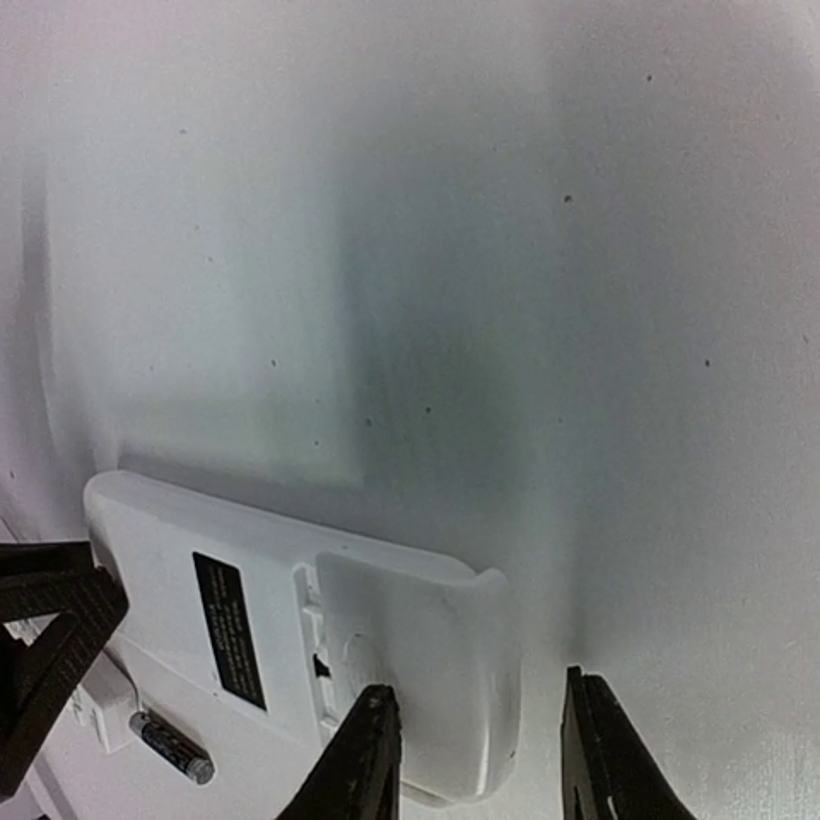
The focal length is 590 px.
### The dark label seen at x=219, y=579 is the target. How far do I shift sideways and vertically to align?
Go 56 millimeters to the left and 4 millimeters up.

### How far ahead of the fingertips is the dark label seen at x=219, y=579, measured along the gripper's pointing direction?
Approx. 27 millimeters.

